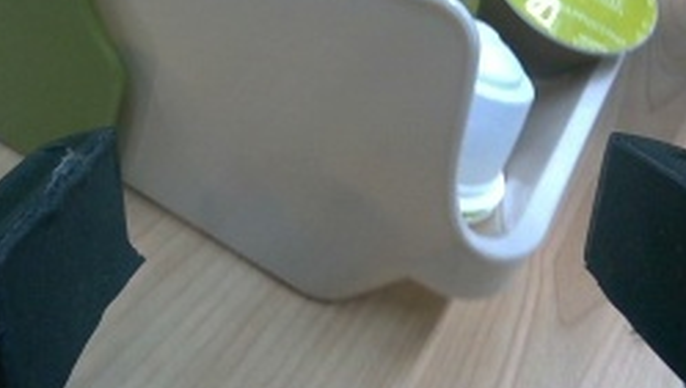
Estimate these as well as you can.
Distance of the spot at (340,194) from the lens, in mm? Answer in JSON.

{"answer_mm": 142}

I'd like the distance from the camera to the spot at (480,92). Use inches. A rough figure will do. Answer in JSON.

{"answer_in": 5}

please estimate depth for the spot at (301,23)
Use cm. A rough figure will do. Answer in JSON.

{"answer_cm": 11}

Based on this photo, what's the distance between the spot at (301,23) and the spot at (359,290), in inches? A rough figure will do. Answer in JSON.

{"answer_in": 3}

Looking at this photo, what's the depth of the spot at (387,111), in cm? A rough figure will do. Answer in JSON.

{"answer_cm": 12}

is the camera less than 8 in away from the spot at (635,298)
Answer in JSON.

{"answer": true}

